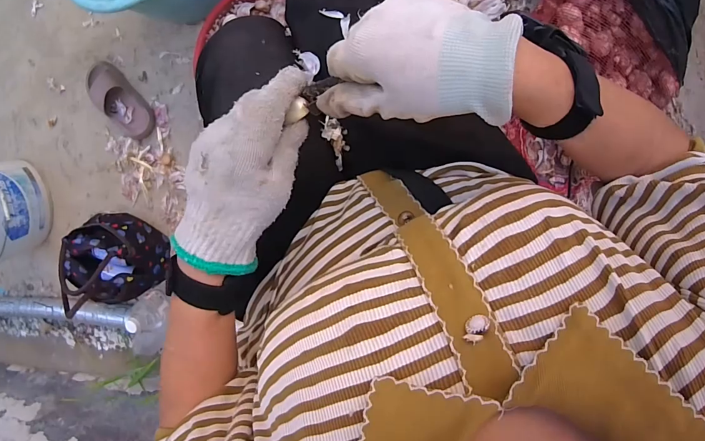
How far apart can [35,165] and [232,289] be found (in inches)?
36.63

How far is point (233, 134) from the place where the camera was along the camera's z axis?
0.783 ft

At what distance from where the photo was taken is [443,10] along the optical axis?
0.194m

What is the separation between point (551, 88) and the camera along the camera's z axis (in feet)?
0.605

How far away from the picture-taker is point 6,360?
86.3 centimetres

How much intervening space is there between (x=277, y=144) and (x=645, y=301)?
246 mm

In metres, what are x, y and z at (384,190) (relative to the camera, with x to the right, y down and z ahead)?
(0.028, -0.026, 0.339)

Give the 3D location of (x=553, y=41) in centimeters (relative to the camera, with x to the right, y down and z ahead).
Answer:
(14.1, -11.5, 21.5)

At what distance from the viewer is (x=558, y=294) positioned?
173 mm

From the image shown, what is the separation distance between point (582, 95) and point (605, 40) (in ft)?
1.823

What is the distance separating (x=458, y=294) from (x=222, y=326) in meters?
0.186

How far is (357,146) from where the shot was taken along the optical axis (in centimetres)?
40.4

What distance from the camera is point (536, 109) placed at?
194 mm

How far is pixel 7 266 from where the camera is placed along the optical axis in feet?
2.732

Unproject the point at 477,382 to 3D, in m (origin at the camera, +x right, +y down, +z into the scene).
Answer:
(0.061, 0.077, 0.166)

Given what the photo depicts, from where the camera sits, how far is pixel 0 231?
604 millimetres

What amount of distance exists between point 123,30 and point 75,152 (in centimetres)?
33.5
